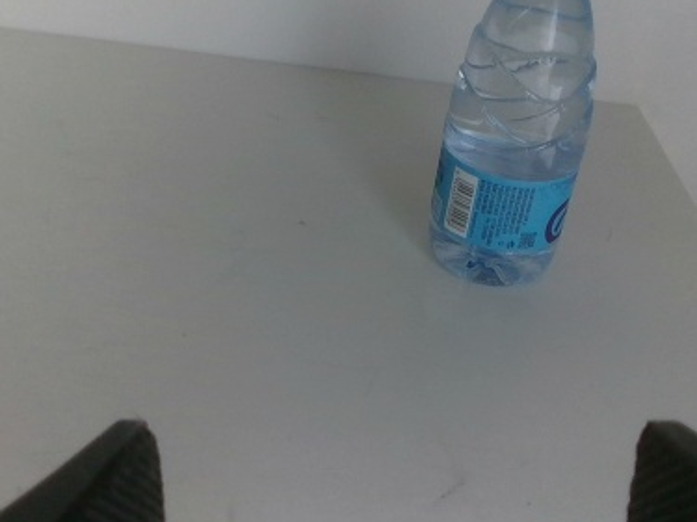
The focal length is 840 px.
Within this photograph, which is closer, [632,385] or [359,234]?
[632,385]

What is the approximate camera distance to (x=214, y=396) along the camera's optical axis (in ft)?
1.109

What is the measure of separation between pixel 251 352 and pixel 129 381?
0.053 m

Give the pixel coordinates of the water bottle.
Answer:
[517,114]

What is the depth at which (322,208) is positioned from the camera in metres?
0.469

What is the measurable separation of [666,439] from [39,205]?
38.9 centimetres

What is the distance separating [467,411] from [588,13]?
174 mm

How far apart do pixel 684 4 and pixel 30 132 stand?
437 millimetres

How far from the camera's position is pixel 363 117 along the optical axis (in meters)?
0.576

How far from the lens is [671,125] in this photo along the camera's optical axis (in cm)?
62.9

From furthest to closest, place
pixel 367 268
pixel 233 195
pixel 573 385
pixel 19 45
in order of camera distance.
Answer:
pixel 19 45
pixel 233 195
pixel 367 268
pixel 573 385

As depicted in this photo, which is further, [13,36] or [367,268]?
[13,36]

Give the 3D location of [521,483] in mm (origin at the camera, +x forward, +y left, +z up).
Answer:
(316, -65, -83)

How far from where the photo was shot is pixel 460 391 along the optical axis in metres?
0.356

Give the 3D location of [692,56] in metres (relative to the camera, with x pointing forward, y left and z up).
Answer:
(0.598, -0.245, 0.146)

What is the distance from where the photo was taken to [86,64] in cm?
59.4

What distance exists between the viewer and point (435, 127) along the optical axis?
0.575m

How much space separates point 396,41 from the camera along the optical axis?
0.628m
